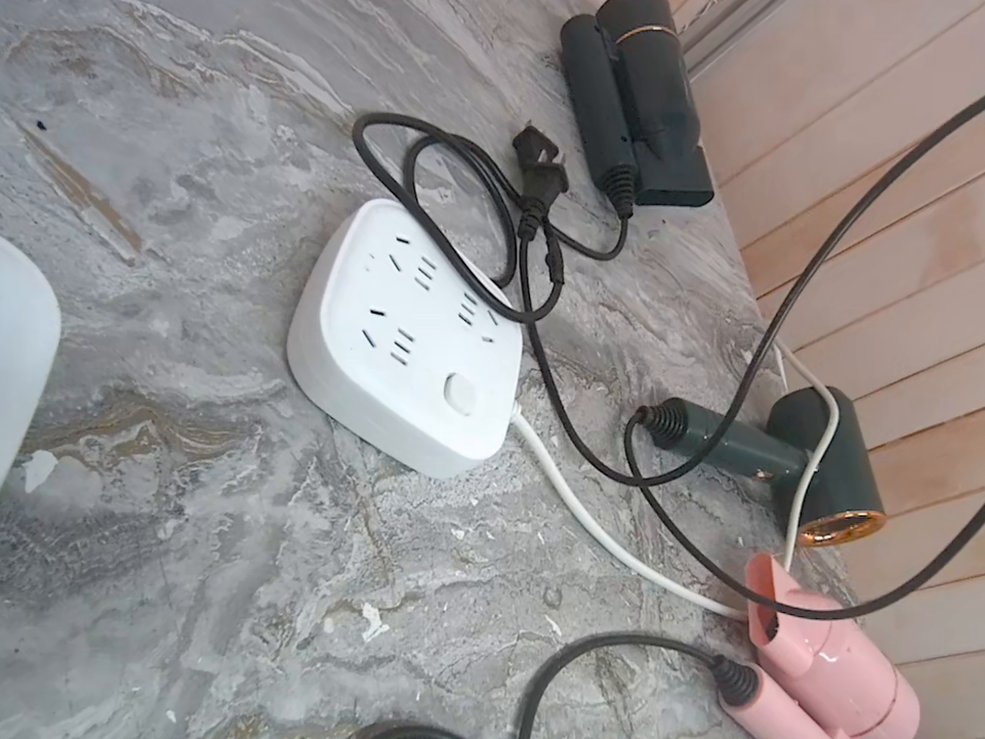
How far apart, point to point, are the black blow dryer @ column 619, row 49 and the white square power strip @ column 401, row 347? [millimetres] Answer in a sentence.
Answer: Measured in 3D, the distance from the black blow dryer @ column 619, row 49 to the white square power strip @ column 401, row 347 is 365 mm.
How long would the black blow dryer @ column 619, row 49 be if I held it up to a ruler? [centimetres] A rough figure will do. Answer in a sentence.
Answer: The length of the black blow dryer @ column 619, row 49 is about 16 cm.
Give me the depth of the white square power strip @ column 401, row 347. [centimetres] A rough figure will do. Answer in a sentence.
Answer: The estimated depth of the white square power strip @ column 401, row 347 from the camera is 28 cm.
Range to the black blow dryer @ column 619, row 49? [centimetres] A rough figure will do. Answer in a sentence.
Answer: The black blow dryer @ column 619, row 49 is at a depth of 52 cm.
